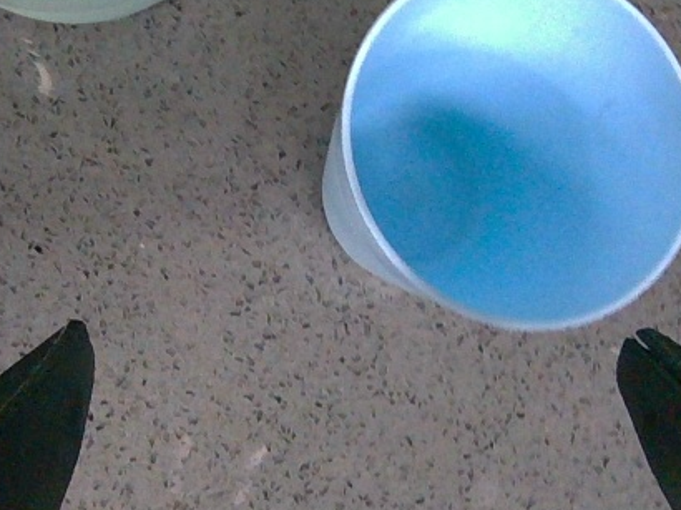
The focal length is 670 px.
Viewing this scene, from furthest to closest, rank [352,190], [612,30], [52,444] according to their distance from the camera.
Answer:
1. [612,30]
2. [352,190]
3. [52,444]

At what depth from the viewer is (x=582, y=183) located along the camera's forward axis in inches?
6.53

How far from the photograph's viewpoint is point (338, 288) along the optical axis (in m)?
0.209

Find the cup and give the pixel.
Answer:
(517, 143)

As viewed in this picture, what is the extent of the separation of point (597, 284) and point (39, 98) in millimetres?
163

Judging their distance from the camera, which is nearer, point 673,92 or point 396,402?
point 673,92

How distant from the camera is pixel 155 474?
0.635ft

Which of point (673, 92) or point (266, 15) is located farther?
point (266, 15)

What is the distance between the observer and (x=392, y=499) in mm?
207

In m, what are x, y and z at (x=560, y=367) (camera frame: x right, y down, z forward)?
(0.071, 0.036, 0.222)

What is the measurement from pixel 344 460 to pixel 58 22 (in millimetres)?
158

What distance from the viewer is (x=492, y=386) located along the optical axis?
0.217 meters

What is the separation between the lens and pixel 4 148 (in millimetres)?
191

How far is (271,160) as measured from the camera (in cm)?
20.8

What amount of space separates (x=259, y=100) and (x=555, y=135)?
9.0 centimetres

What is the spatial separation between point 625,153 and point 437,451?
107 mm

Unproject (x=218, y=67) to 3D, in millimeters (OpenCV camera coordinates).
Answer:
(-39, -60, 206)

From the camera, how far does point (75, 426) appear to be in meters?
0.093
